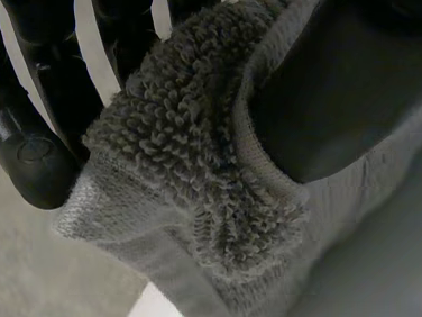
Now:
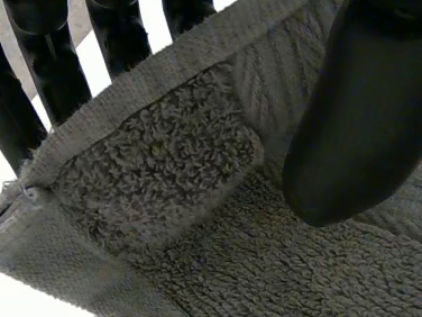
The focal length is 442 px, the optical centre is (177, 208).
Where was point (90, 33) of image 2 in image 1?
hidden
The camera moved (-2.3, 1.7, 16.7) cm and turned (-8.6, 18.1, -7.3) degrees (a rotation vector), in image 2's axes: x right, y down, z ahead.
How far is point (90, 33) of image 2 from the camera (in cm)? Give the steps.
Match in image 1: hidden, so can't triangulate
Estimated depth: about 53.6 cm
